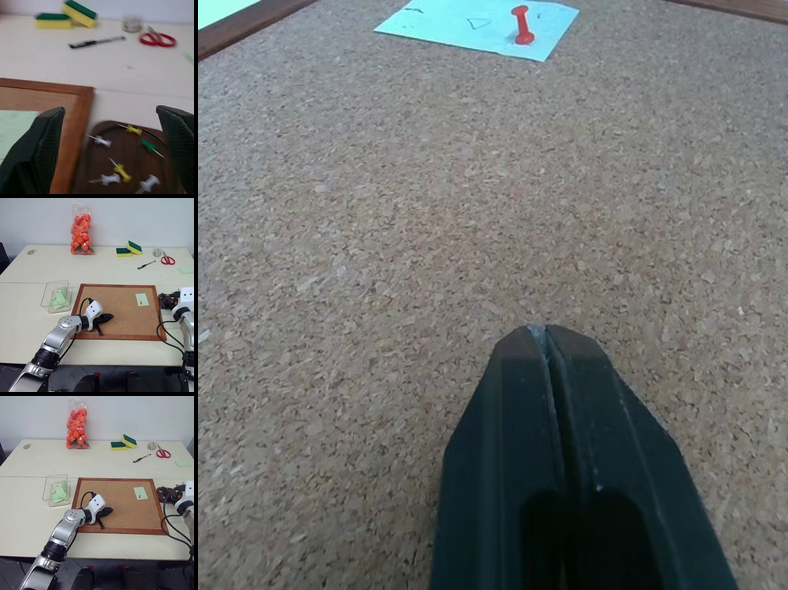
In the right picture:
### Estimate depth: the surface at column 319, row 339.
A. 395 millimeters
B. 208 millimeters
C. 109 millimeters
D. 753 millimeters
C

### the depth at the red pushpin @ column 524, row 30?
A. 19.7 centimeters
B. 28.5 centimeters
A

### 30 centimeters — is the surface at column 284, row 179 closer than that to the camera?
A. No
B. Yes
B

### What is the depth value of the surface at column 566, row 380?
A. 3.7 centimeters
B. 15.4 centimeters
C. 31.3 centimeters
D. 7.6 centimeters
D

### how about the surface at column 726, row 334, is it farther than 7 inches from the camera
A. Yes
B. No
B

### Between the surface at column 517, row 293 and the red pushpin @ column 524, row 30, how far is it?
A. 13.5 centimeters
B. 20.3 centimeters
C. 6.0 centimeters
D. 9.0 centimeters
A

